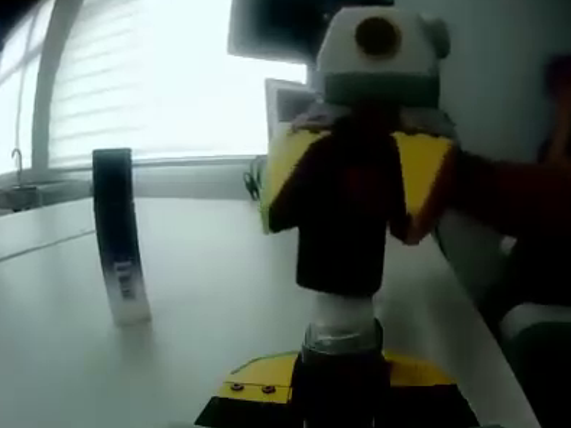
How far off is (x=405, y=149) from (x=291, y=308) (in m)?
0.19

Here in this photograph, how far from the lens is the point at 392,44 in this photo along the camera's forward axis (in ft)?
0.53

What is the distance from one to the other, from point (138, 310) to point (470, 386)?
22.3cm

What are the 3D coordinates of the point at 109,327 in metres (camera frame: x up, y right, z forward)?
(-0.089, -0.148, 0.208)

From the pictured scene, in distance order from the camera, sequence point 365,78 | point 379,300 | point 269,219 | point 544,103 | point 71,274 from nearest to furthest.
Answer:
point 269,219
point 365,78
point 379,300
point 71,274
point 544,103

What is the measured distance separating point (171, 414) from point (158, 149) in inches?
57.87

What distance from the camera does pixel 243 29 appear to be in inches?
32.22

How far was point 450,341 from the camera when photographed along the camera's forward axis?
16.4 cm

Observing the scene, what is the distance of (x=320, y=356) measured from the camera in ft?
0.29

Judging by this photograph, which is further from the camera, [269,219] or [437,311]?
[437,311]

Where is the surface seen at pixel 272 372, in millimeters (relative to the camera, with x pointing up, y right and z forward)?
(-55, -6, 96)

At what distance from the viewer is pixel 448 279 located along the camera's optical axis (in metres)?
0.27

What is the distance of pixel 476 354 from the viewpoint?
143 mm

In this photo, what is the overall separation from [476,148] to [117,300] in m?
1.21

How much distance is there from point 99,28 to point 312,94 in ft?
5.12

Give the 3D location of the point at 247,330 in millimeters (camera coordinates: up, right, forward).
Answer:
(-86, -30, 216)

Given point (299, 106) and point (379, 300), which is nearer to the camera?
point (379, 300)

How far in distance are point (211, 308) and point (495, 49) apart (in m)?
1.32

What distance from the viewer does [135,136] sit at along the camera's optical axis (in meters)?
1.43

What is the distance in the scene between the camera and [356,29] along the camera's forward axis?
0.534ft

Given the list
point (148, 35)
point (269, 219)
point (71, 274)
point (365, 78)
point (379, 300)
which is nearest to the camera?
point (269, 219)

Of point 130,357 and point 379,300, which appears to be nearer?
point 130,357

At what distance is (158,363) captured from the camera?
0.557 ft
